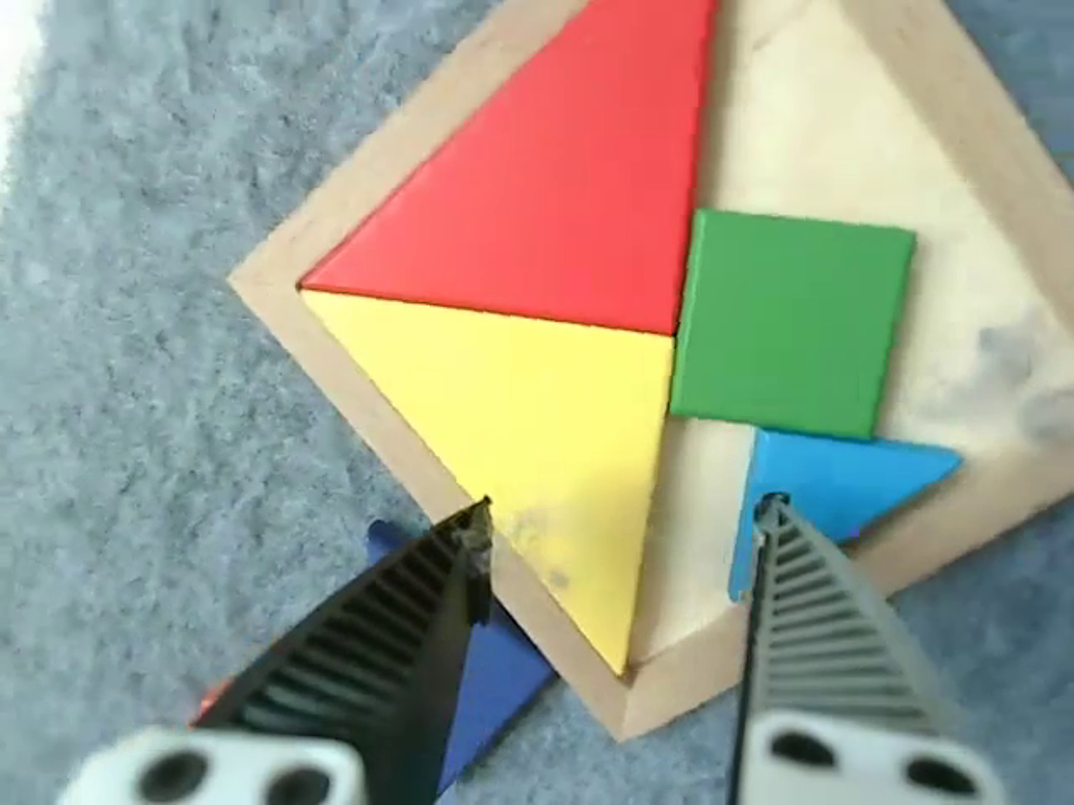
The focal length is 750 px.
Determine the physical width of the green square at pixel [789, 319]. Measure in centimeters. 3.6cm
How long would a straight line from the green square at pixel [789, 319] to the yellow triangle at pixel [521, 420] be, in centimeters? 5.1cm
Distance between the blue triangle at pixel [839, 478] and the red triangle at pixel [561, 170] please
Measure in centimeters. 7.3cm
